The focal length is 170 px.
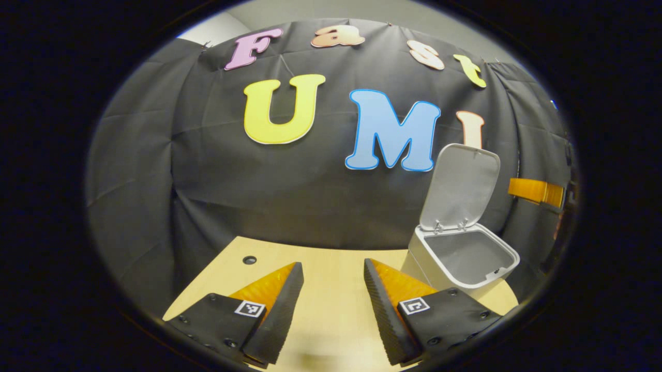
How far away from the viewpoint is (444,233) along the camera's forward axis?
326 mm

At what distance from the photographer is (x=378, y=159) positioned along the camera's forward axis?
61.0 cm

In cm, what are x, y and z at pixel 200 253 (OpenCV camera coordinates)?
(-87.2, 48.4, 76.6)

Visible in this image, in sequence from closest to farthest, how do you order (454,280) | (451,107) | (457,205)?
(454,280) < (457,205) < (451,107)

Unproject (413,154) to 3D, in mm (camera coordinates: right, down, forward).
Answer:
(331, -161, 596)

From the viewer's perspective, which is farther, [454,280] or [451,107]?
[451,107]

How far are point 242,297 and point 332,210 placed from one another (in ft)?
1.979

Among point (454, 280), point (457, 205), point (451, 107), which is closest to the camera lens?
point (454, 280)

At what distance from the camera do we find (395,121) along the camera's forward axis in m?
0.561

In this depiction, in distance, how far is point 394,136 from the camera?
1.896 feet

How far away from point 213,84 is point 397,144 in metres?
0.955

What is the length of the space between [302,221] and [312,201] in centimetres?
11.2

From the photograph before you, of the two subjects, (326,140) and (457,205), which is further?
(326,140)

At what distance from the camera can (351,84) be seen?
53.2 centimetres

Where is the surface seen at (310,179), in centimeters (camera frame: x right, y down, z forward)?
(-8.3, -4.6, 63.9)

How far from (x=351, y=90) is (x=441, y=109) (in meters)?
0.411

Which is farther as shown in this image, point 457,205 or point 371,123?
point 371,123

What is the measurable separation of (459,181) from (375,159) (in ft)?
1.175

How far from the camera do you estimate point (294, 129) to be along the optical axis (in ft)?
1.926

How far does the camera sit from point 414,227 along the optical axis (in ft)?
2.285

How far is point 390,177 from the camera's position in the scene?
0.634 metres

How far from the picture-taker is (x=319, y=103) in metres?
0.560

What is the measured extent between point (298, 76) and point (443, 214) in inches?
29.43
